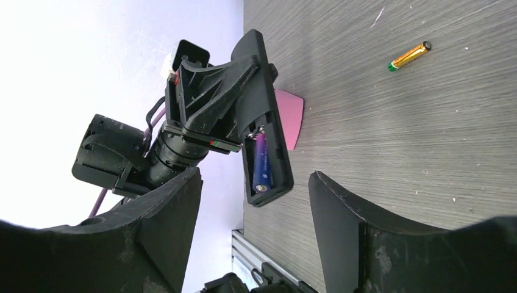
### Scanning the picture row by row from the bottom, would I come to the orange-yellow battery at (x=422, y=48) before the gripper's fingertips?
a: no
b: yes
a

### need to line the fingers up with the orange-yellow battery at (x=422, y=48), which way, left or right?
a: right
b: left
a

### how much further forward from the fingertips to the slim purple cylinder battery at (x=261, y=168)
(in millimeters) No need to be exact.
12 millimetres

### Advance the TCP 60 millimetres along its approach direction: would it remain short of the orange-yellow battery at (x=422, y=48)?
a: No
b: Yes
b

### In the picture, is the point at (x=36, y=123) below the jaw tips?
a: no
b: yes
a

